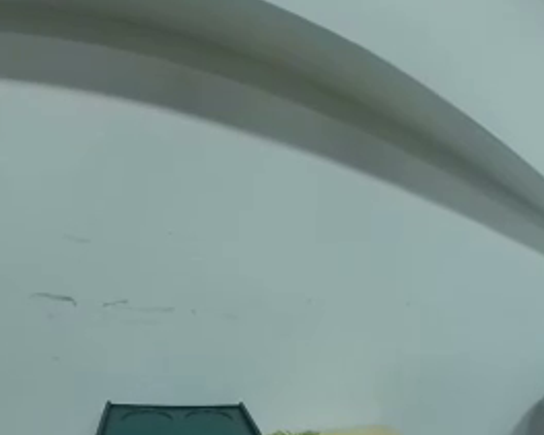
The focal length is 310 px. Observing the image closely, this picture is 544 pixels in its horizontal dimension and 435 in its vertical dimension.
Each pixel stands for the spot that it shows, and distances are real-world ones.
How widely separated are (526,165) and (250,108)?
2.302ft

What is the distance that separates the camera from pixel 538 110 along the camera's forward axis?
0.72m

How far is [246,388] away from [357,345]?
0.839 ft

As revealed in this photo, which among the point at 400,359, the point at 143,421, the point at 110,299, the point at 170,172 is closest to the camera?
the point at 143,421

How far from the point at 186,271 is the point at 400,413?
0.61m

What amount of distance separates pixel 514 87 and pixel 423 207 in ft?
1.42

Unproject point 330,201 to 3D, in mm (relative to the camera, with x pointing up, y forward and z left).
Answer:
(36, 645, -117)

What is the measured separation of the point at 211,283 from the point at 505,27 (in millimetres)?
1014

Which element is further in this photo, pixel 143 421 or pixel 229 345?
pixel 229 345

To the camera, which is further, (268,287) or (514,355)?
(514,355)

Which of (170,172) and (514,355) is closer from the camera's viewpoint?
(170,172)

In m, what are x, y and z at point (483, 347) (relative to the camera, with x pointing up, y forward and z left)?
(-0.372, 0.727, -0.624)

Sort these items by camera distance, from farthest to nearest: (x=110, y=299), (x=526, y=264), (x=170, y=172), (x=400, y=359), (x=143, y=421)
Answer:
1. (x=526, y=264)
2. (x=400, y=359)
3. (x=170, y=172)
4. (x=110, y=299)
5. (x=143, y=421)

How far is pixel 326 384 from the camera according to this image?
23.12 inches

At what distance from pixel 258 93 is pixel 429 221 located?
0.48m

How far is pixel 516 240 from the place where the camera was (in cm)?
82.1

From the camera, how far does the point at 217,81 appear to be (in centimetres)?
60.8

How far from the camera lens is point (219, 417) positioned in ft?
1.57

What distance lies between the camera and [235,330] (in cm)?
55.8

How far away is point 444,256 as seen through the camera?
71.7cm

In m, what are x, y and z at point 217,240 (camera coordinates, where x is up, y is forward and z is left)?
(-0.038, 0.573, 0.096)

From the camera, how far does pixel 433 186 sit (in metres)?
0.73

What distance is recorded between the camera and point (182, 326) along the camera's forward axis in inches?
21.03
